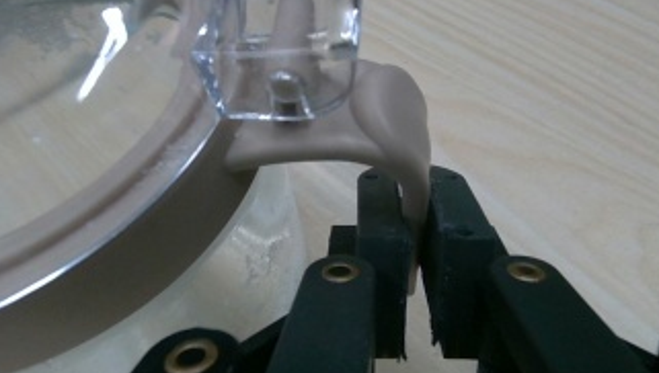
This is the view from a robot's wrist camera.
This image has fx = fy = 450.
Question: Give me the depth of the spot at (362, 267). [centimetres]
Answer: 7.2 centimeters

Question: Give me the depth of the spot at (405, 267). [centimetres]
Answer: 7.7 centimeters

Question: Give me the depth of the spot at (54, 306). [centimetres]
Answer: 7.8 centimeters

